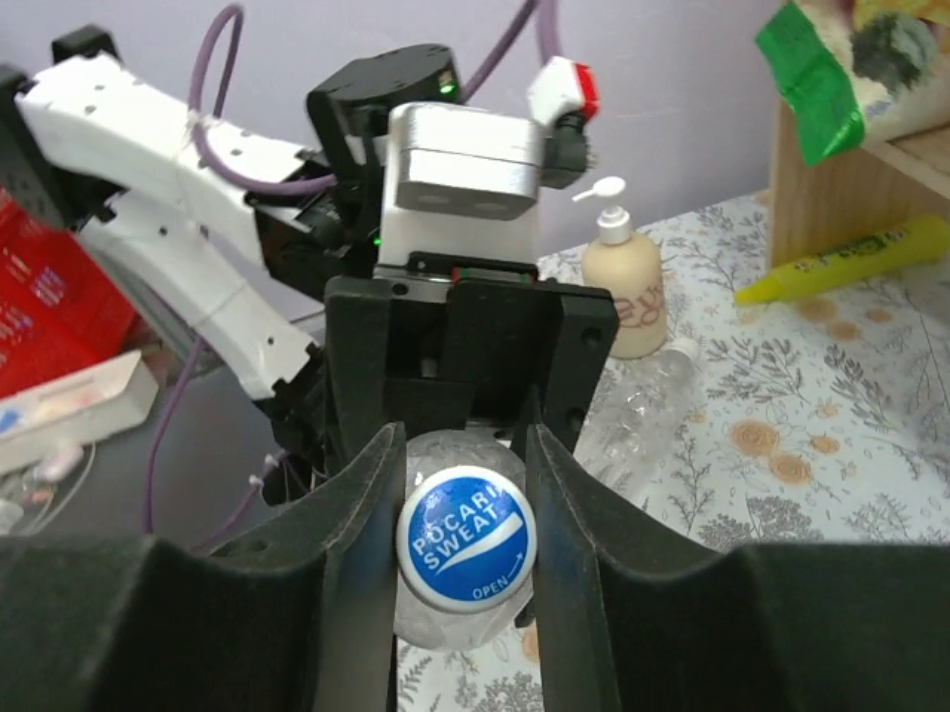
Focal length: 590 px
Direction to move the gripper sideways, away from the bottle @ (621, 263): left.
Since the cap @ (466, 533) won't move, the bottle must go to the left in the image to meet it.
toward the bottle, the camera-relative depth direction for the cap @ (466, 533): farther
The cap @ (466, 533) is the target; the vertical direction the bottle needs to travel in the image is down.
